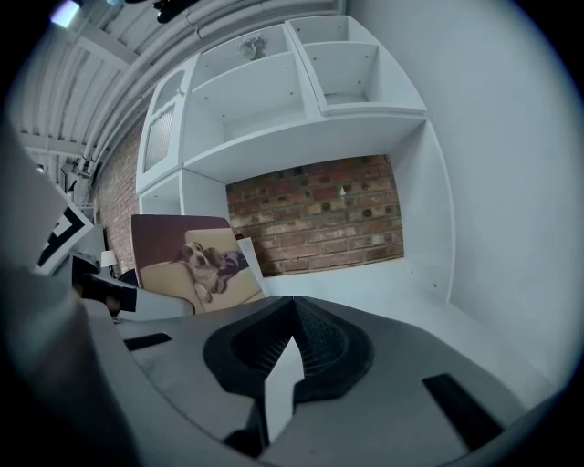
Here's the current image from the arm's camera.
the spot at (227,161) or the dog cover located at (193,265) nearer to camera The nearer one is the dog cover located at (193,265).
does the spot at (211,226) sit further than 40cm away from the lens Nope
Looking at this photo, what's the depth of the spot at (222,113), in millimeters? It's about 472mm away.
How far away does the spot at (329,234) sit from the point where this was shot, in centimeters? Somewhere near 58.2cm.
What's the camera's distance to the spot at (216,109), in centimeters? 44.1cm, roughly.
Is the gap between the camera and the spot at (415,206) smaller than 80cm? Yep
